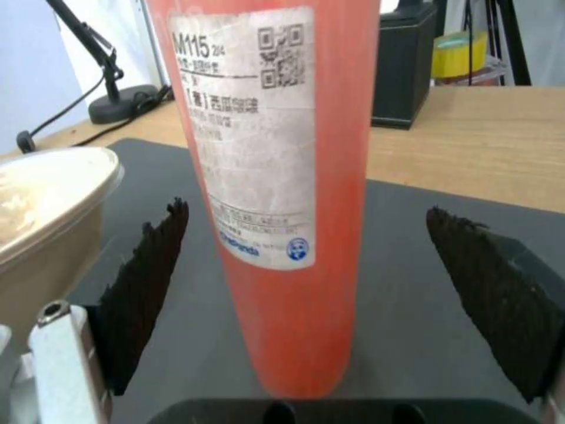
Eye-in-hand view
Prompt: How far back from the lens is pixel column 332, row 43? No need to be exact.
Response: 70 millimetres

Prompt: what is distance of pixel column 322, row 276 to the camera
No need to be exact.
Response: 103 millimetres

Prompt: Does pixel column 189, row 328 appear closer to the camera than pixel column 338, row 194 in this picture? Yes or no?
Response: no

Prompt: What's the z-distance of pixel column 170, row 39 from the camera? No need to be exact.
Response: 73 millimetres

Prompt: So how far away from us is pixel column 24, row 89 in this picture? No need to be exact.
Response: 838 millimetres

